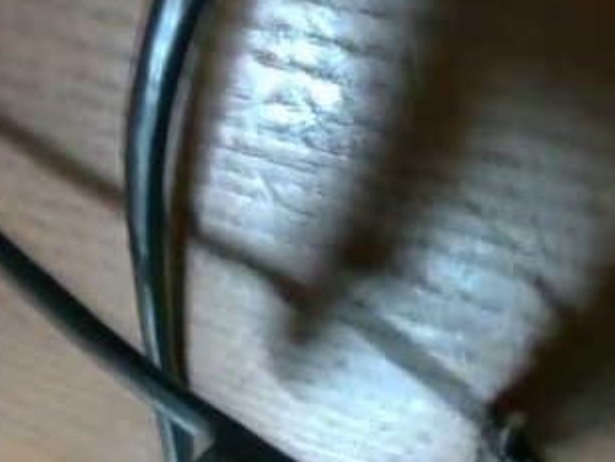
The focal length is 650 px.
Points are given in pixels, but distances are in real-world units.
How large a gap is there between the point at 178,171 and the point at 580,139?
4.8 cm

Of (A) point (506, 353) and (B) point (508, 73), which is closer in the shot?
(B) point (508, 73)

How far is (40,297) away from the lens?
110 mm

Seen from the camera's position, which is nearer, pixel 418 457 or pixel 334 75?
pixel 334 75

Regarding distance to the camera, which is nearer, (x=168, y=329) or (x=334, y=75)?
(x=334, y=75)

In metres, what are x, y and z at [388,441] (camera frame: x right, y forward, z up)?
(0.013, 0.104, -0.034)

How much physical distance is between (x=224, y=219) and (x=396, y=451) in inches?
1.92

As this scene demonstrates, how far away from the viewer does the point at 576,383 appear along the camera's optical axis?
83 mm

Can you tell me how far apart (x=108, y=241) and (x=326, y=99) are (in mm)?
43

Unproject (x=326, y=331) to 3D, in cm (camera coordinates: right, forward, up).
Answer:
(0.3, 9.3, -1.4)

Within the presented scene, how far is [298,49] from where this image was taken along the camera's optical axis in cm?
6.8

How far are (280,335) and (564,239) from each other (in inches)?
1.73

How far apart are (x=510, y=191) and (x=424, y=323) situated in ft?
0.079

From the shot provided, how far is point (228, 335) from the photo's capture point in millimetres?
100

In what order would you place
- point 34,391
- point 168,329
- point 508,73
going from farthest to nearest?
1. point 34,391
2. point 168,329
3. point 508,73

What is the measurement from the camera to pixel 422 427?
0.099m

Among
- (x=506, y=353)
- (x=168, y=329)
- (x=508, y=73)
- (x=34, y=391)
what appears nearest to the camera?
(x=508, y=73)

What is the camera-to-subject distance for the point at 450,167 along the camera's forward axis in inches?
2.77

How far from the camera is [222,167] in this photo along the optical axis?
3.19 inches

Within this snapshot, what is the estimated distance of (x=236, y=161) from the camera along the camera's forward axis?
80 mm

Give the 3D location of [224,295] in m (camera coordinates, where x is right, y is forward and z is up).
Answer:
(-0.012, 0.095, -0.009)

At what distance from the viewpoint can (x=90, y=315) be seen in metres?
0.109
